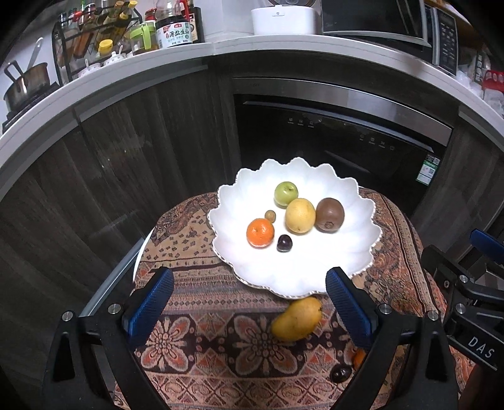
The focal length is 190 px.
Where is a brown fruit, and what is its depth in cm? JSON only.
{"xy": [329, 218], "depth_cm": 30.9}
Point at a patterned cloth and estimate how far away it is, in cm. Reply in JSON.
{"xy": [210, 352], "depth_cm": 21.9}
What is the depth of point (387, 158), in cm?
38.3
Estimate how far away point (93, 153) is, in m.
0.256
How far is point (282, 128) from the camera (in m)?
0.491
